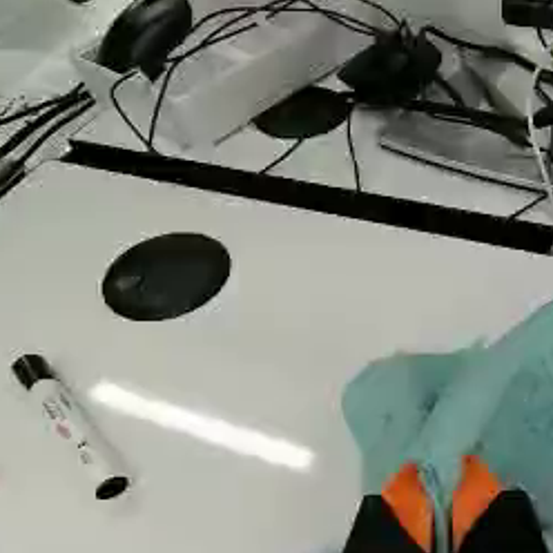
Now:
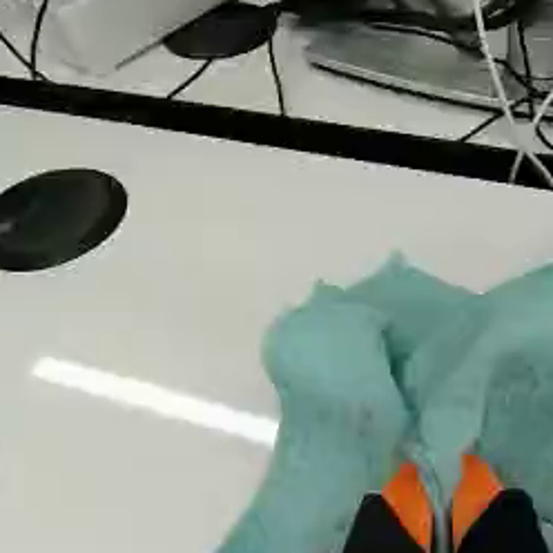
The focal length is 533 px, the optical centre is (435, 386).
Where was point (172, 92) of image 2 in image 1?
[265, 168]
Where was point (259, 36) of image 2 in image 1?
[337, 119]
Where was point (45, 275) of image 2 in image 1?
[167, 325]
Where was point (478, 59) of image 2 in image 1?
[525, 147]
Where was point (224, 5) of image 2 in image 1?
[305, 90]
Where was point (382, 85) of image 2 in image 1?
[442, 167]
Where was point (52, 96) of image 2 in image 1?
[162, 168]
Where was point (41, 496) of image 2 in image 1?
[178, 510]
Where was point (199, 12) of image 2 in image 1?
[284, 96]
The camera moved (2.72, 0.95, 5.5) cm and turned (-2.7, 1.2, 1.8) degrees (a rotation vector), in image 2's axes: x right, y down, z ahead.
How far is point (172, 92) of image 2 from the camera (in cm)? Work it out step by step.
Match in image 1: (265, 168)
Lens distortion: small
With the camera's turn undone = (265, 168) rotated by (2.7, -1.2, -1.8) degrees = (242, 142)
Disparity in x = 242 - 172 = 70 px
Pixels from centre = 242 - 435 = -193 px
Depth = (focal length * move right - pixels from centre * move ahead) / disparity = (533 * 2.72 - (-193) * 5.5) / 70 = (1449.76 - (-1061.5)) / 70 = 2511.26 / 70 = 35.9 cm
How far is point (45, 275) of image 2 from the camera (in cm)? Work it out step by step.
Match in image 1: (167, 325)
Lens distortion: small
With the camera's turn undone = (167, 325) rotated by (2.7, -1.2, -1.8) degrees = (149, 307)
Disparity in x = 149 - 45 = 104 px
Pixels from centre = 149 - 435 = -286 px
Depth = (focal length * move right - pixels from centre * move ahead) / disparity = (533 * 2.72 - (-286) * 5.5) / 104 = (1449.76 - (-1573)) / 104 = 3022.76 / 104 = 29.1 cm
